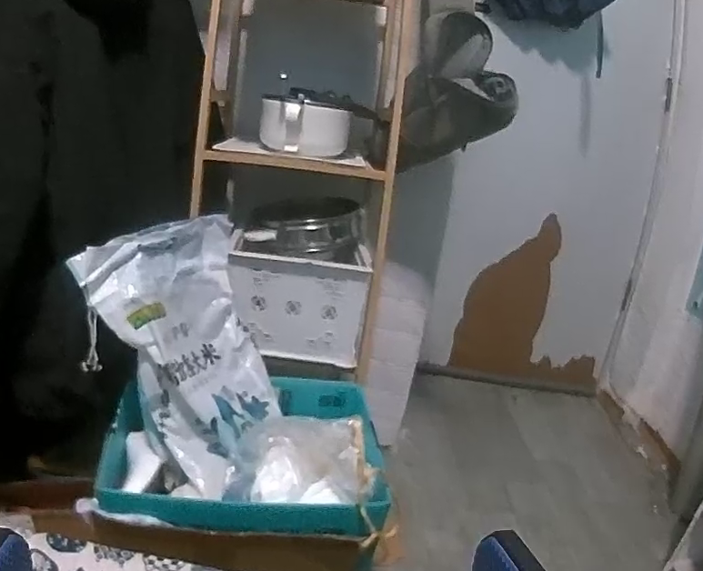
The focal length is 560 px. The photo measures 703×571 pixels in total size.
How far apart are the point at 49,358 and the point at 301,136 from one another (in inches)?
19.67

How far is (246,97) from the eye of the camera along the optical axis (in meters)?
1.074

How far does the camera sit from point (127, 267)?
2.044 feet

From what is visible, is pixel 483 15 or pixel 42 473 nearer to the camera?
pixel 42 473

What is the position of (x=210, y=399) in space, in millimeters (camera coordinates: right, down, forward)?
(-173, 140, 666)

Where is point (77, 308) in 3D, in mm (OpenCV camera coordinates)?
(-352, 22, 667)

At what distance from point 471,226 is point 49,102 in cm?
130.3

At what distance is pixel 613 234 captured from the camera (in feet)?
5.631

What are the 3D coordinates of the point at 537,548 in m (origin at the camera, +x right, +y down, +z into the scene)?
(0.433, 0.556, 1.101)

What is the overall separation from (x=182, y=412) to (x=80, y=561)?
0.260 metres

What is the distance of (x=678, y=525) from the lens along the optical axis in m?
1.240

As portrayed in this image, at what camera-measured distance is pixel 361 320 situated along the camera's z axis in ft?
2.856

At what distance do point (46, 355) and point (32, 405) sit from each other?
89 millimetres

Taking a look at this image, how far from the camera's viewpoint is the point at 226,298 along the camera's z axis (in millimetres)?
749

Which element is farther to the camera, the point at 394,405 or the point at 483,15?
the point at 483,15

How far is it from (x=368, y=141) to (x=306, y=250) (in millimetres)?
232

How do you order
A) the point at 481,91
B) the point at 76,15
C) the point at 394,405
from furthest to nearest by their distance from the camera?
1. the point at 394,405
2. the point at 481,91
3. the point at 76,15

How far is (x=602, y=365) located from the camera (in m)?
1.867

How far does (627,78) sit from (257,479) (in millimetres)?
1636

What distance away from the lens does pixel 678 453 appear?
4.910 feet

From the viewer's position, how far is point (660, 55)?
152.8 centimetres

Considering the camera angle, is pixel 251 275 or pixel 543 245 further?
pixel 543 245

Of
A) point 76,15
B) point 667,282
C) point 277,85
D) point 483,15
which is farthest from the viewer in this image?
point 667,282
